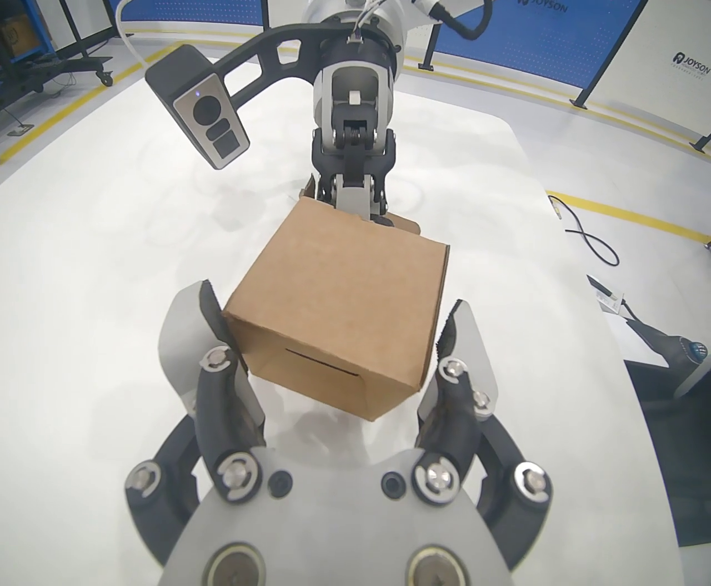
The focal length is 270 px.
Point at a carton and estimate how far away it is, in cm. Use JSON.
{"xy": [339, 299], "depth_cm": 10.8}
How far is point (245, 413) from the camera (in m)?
0.080
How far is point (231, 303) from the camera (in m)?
0.101
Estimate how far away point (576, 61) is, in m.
2.045
